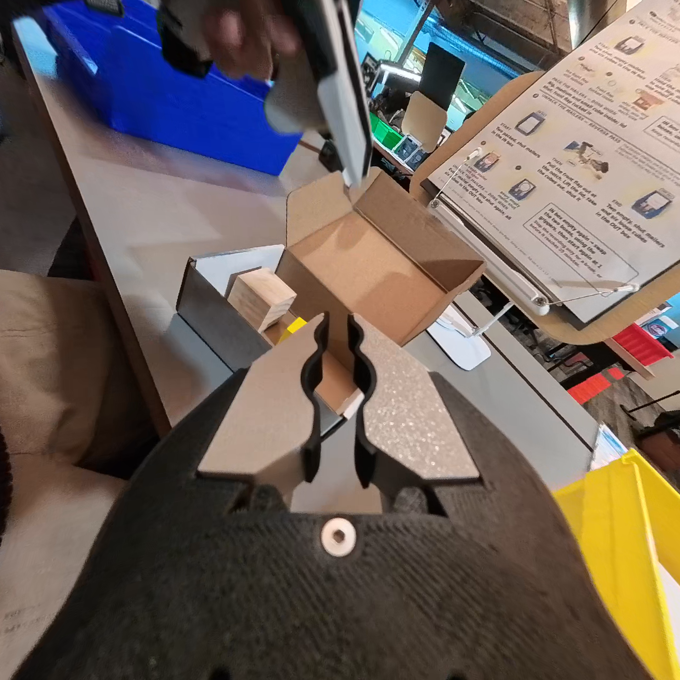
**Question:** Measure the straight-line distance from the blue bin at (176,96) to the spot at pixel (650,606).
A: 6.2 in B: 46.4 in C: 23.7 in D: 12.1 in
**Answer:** C

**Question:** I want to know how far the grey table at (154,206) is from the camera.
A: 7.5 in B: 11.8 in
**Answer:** B

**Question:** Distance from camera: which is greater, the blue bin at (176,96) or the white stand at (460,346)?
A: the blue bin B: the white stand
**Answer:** B

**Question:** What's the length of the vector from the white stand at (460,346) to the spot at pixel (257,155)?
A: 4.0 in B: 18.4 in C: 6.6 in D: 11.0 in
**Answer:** B

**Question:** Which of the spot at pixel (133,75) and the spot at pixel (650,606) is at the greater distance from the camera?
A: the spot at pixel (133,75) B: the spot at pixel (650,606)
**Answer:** A

